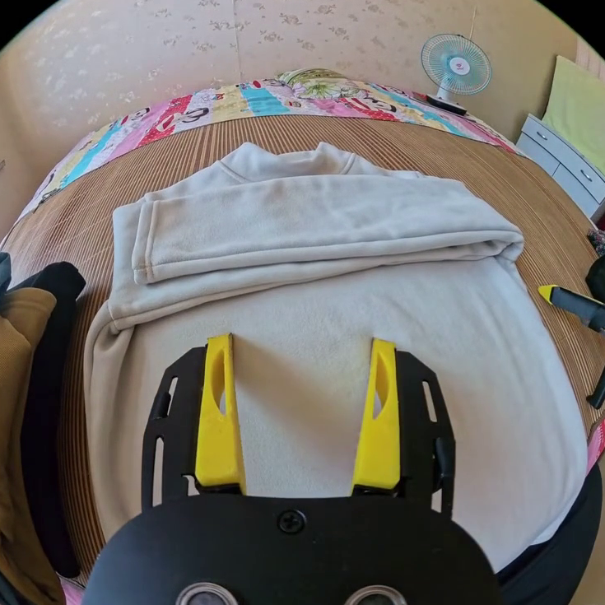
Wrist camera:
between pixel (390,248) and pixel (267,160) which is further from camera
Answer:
pixel (267,160)
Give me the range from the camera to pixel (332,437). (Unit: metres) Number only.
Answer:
0.160
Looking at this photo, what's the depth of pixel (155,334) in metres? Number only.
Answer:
0.204
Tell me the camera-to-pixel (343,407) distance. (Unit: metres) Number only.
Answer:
0.174
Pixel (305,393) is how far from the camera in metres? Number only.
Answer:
0.180
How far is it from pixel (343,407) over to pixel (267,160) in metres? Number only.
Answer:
0.359
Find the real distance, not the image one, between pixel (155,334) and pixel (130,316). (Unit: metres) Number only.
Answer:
0.034
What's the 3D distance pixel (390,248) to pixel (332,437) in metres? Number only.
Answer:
0.195
